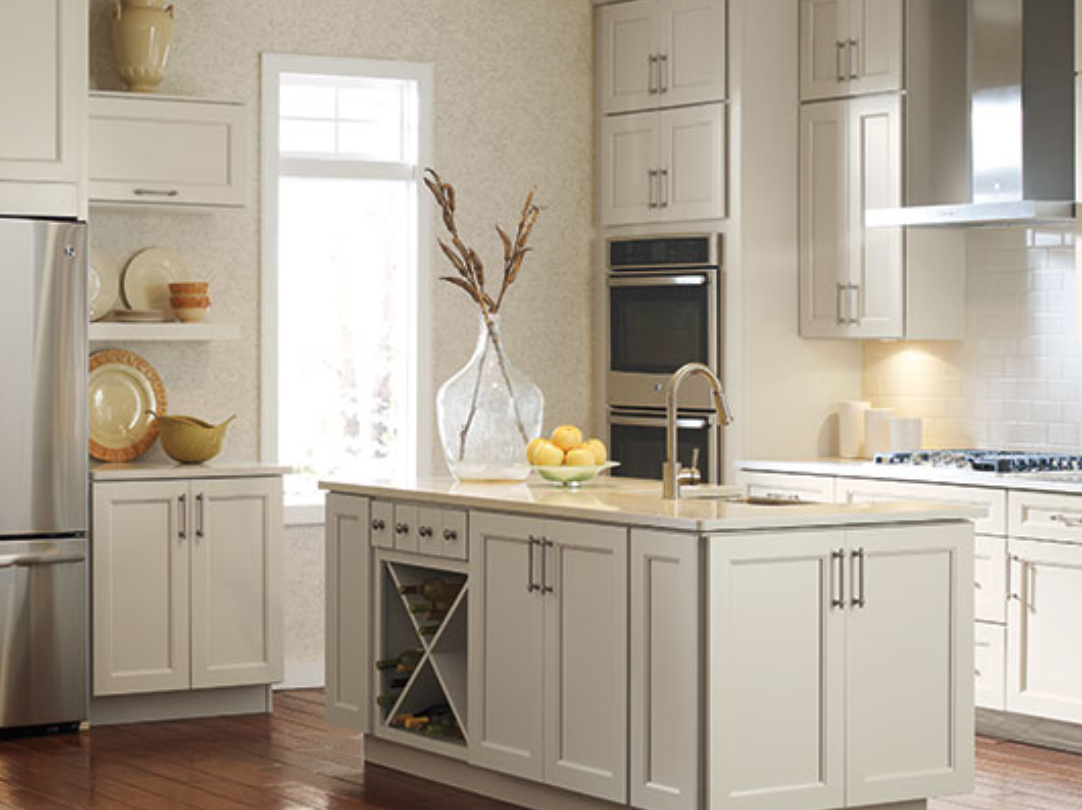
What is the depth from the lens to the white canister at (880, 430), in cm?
769.5
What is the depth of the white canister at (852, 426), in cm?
782.0
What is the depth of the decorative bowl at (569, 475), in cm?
584.0
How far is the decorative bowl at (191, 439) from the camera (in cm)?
712.5
